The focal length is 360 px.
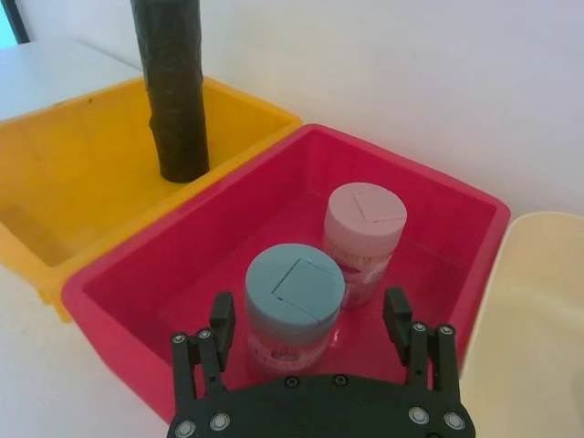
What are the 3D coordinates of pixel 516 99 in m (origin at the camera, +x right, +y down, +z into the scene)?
(0.175, -0.093, 0.278)

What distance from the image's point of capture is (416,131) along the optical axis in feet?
1.099

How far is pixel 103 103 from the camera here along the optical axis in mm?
330

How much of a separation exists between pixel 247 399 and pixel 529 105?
0.970ft

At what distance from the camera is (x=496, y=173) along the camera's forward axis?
0.316m

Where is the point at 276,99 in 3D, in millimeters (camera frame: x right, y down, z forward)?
(-20, -135, 402)

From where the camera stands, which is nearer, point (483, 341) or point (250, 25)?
point (483, 341)

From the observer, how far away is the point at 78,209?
316 mm

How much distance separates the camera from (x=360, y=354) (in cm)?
24.4

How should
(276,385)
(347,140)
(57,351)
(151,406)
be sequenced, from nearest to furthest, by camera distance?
(276,385) < (151,406) < (57,351) < (347,140)

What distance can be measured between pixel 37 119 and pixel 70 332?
0.182 m

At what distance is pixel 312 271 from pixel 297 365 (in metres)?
0.052

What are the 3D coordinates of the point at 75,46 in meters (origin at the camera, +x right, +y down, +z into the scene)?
(-0.336, -0.266, 0.546)

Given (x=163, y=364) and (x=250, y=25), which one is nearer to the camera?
(x=163, y=364)

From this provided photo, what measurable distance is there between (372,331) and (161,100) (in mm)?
242

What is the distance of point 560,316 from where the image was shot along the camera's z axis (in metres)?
0.271

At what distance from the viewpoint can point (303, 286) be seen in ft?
0.575

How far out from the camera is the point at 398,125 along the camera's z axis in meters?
0.342

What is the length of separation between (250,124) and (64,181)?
18.3 cm

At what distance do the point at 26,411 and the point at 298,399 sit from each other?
19.3cm

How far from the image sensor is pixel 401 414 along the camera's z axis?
0.322ft

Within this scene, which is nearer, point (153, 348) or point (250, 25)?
point (153, 348)

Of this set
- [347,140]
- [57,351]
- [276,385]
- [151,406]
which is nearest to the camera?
[276,385]
